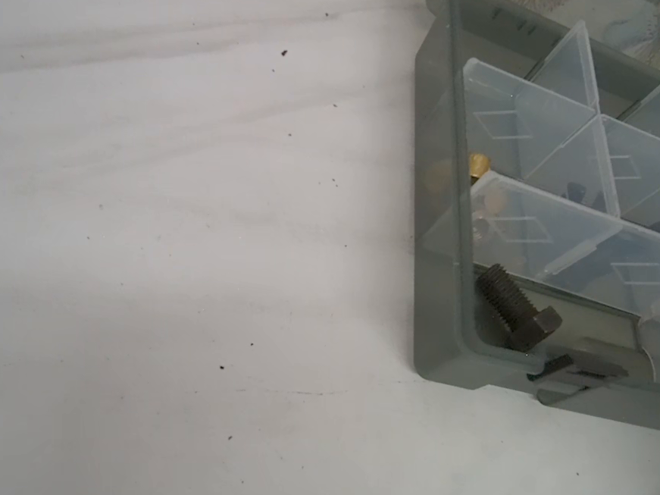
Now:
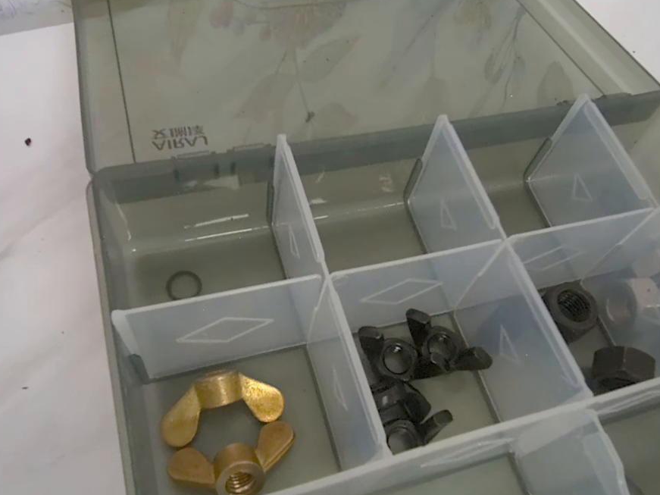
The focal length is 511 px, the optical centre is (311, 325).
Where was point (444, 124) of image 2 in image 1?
out of view
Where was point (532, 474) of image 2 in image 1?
[651, 333]
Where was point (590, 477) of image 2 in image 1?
out of view
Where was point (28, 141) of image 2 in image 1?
out of view
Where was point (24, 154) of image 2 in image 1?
out of view
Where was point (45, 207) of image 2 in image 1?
[365, 2]
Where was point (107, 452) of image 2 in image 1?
[381, 173]
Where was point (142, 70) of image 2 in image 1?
out of view
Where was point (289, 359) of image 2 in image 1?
hidden
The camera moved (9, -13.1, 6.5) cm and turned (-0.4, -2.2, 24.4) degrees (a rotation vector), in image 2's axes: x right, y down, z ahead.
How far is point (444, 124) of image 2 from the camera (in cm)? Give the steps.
In image 1: out of view, so can't triangulate
Estimated depth ≈ 21.3 cm
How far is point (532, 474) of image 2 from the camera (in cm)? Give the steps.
In image 1: (651, 333)
Lens distortion: small, but non-square pixels can throw off triangulation
Estimated depth ≈ 20.2 cm
